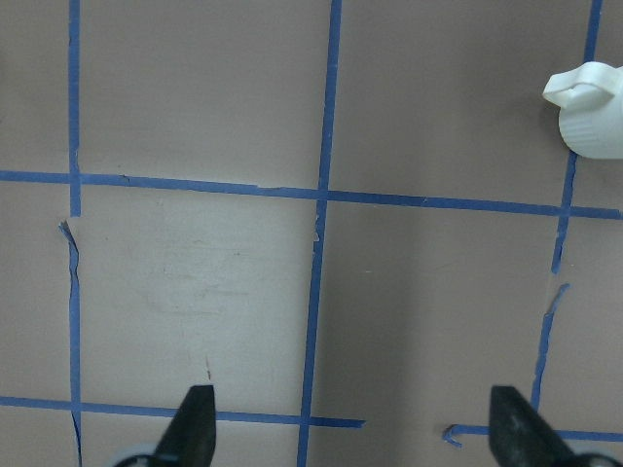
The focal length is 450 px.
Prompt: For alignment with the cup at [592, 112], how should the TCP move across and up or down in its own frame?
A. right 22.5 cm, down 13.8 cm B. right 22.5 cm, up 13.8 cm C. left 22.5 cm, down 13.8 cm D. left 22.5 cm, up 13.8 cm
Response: B

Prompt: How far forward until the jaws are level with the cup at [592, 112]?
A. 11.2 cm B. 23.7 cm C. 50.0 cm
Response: B

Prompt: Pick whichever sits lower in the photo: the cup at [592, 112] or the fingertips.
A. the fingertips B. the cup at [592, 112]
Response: A

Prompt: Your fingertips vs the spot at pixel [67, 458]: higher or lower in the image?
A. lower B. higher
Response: B

